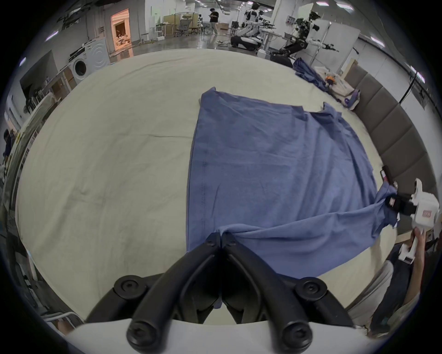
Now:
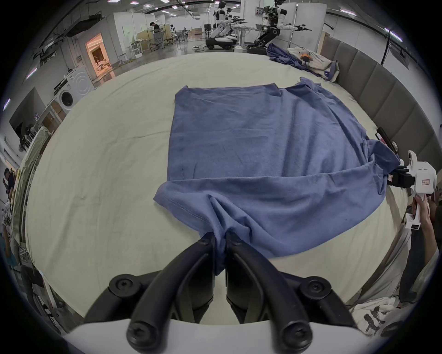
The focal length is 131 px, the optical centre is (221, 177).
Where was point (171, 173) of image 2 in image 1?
[191, 191]
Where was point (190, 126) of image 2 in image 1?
[216, 138]
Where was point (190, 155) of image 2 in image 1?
[214, 174]
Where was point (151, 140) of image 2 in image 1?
[170, 144]
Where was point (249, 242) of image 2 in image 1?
hidden
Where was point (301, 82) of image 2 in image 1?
[326, 110]
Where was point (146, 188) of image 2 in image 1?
[161, 202]
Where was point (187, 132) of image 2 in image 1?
[212, 145]
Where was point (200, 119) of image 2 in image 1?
[227, 132]
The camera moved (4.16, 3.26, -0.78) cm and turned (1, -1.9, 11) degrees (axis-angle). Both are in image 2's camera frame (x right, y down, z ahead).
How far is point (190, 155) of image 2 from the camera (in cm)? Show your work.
In image 1: (214, 174)
Lens distortion: small
With the camera's turn undone = (214, 174) rotated by (-1, 1.9, -11) degrees = (218, 177)
Disparity in x = 218 - 190 = 28 px
Pixels from centre = 218 - 221 = -3 px
Depth = (focal length * move right - pixels from centre * move ahead) / disparity = (131 * 4.16 - (-3) * (-0.78)) / 28 = (544.96 - 2.34) / 28 = 542.62 / 28 = 19.4 cm
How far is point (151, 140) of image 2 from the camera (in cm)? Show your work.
In image 1: (170, 144)
Lens distortion: too large to triangulate
Estimated depth ~ 20.9 cm
